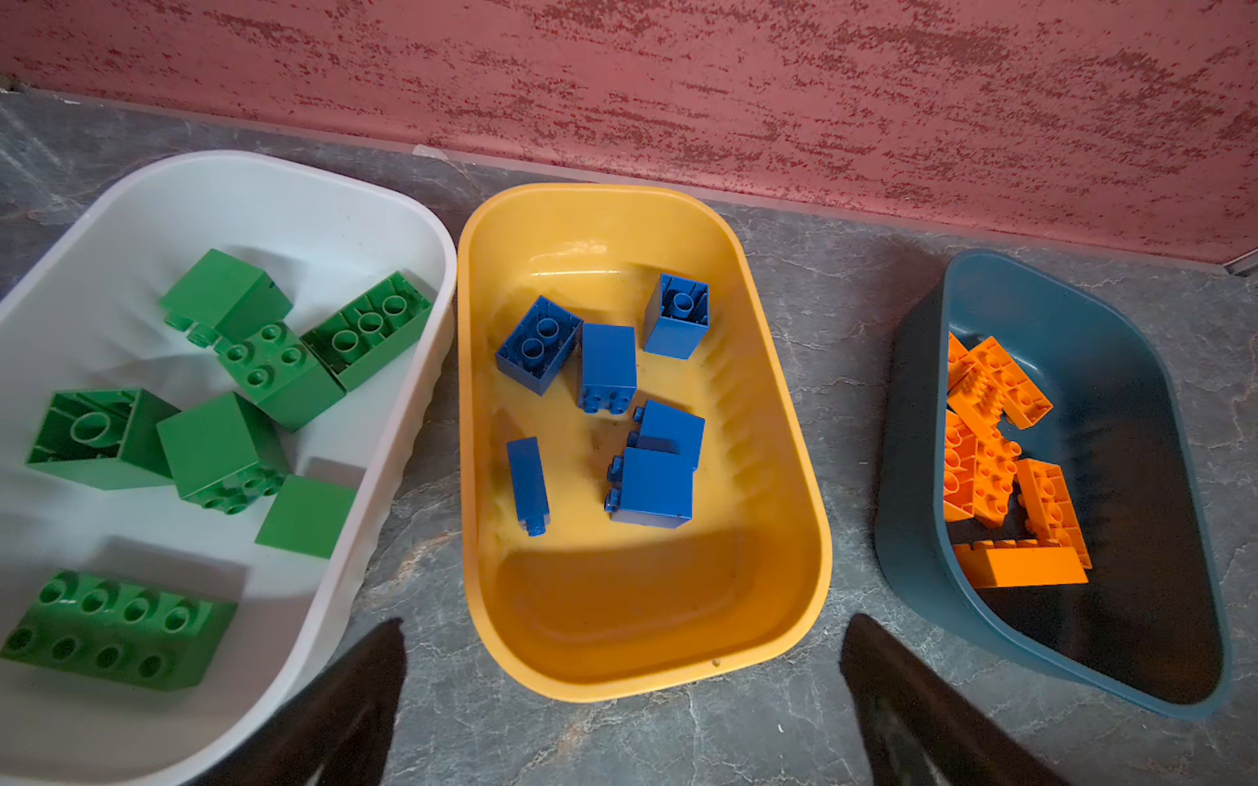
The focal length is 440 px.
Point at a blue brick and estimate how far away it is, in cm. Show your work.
Pixel: (605, 367)
Edges: (581, 369), (636, 371)
Size in the image = √((636 - 581)² + (371 - 369)²) = 55 px
Actual size ≈ 3.2 cm
Distance from the camera = focal length × actual size / size in the image = 440 × 3.2 / 55 = 25.6 cm
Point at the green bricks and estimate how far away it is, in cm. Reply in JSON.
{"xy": [218, 443], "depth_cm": 20.3}
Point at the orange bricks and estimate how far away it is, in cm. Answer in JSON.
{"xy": [1005, 382], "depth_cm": 34.0}
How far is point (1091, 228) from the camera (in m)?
0.462
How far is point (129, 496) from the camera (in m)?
0.216
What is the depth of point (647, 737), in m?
0.219
